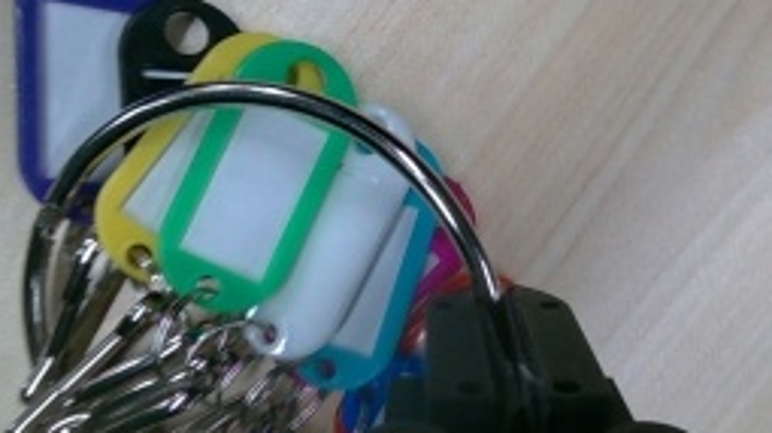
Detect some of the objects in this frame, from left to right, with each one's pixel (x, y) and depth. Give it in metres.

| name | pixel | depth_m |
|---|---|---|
| yellow key tag | [131, 207] | 0.107 |
| green key tag | [246, 204] | 0.109 |
| blue key tag | [367, 192] | 0.112 |
| blue key tag | [367, 340] | 0.119 |

